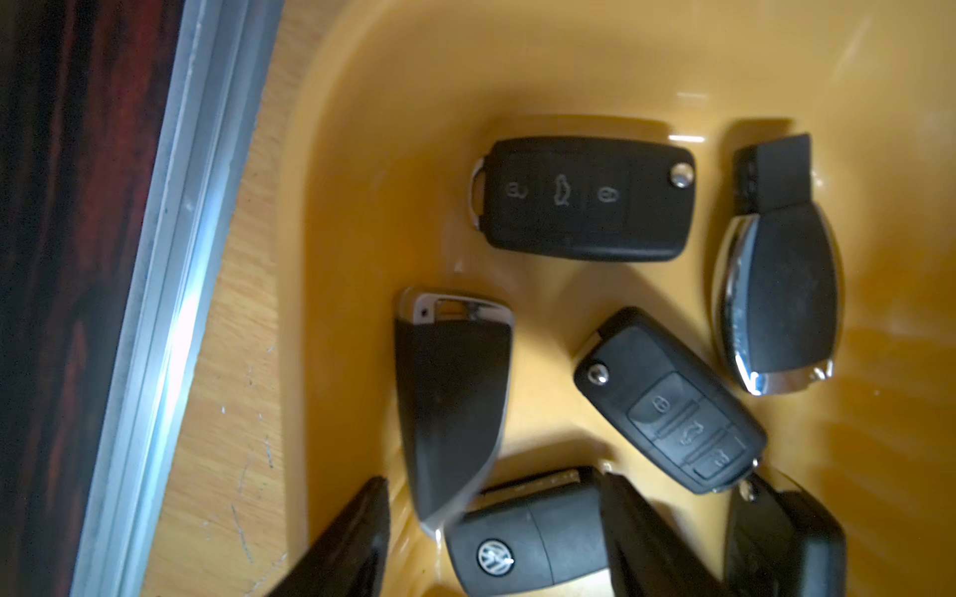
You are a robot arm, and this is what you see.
[request] Left or right of the gripper: the VW-badged key at (528,547)?
[reply] right
[request] Distance the end effector must still advance to draw even with the VW-badged key at (528,547)?
[reply] 0.8 cm
